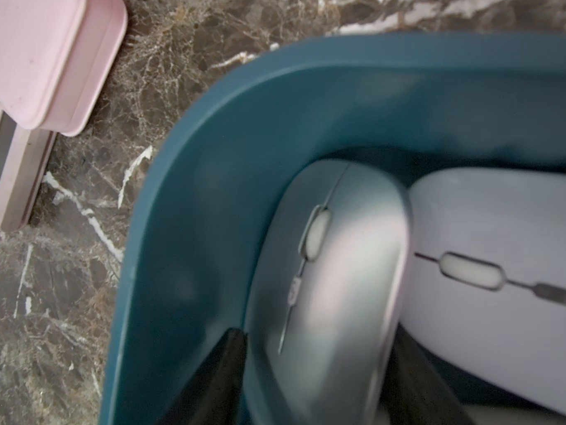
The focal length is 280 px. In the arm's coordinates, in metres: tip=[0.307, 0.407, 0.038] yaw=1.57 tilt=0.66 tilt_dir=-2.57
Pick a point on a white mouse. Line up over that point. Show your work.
White mouse: at (559, 258)
Going straight down, the gripper lands at: (333, 318)
Gap right in the picture: about 0.067 m
Gap up in the picture: about 0.033 m
Picture right, in the arm's axes = (cos(yaw), sin(yaw)) = (cos(1.57), sin(1.57)) = (0.001, 1.000)
Picture up, in the arm's axes = (-sin(yaw), cos(yaw)) = (-1.000, 0.001)
Move = gap right * picture right + gap up * picture up = 0.067 * (0.001, 1.000) + 0.033 * (-1.000, 0.001) = (-0.033, 0.067) m
Target = tip + move = (0.307, 0.407) + (-0.033, 0.067) = (0.274, 0.474) m
Distance to move = sqrt((-0.033)^2 + 0.067^2) = 0.075 m
Already lined up (within 0.02 m)? 0.075 >= 0.02, so no
